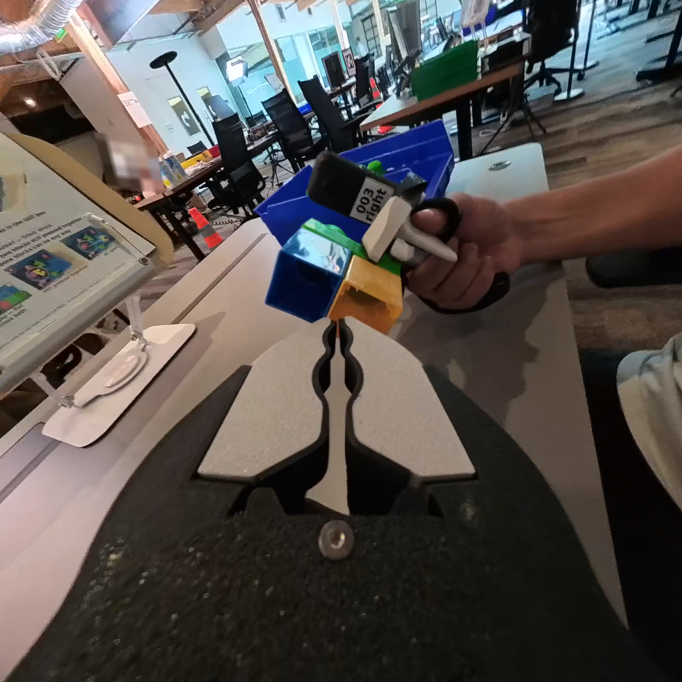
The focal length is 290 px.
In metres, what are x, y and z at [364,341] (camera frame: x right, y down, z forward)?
(0.009, 0.000, 0.107)

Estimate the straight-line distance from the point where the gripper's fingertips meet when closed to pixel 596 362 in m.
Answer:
0.382

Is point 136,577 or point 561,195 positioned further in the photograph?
point 561,195

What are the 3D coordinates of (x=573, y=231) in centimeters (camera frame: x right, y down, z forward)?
(20.1, -9.4, 24.7)

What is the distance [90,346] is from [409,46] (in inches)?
115.00

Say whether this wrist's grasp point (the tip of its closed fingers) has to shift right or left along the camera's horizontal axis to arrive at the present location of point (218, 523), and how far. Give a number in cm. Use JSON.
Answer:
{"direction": "left", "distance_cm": 2.2}

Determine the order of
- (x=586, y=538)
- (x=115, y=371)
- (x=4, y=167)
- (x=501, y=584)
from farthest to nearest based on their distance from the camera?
(x=115, y=371)
(x=4, y=167)
(x=586, y=538)
(x=501, y=584)

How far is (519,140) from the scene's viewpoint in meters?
2.430

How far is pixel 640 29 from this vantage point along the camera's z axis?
11.354 feet

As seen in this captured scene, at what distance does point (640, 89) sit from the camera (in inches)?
90.31

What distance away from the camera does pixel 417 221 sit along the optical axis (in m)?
0.192

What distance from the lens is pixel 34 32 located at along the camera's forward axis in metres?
3.599

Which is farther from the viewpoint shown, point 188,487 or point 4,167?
point 4,167

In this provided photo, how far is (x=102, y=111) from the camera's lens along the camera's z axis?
15.945 ft

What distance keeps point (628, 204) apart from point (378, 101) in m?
3.298

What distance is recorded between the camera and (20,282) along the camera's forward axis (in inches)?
12.51

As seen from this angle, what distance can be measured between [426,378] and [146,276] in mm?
443

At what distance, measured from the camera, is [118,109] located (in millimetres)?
4712

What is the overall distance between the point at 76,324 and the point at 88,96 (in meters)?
7.153

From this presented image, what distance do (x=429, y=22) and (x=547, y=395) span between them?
6629mm

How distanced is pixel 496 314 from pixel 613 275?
169 mm

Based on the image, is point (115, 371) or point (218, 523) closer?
point (218, 523)

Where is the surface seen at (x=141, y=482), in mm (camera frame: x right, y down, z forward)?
(-43, 30, 62)

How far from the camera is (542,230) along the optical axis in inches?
9.86

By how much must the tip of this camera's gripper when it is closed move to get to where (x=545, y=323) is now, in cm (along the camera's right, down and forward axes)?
(17.8, -0.6, 10.5)

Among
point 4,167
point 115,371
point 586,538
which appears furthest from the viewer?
point 115,371

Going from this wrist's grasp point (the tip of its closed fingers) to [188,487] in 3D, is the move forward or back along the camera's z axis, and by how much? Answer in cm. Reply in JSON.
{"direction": "back", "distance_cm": 8.3}
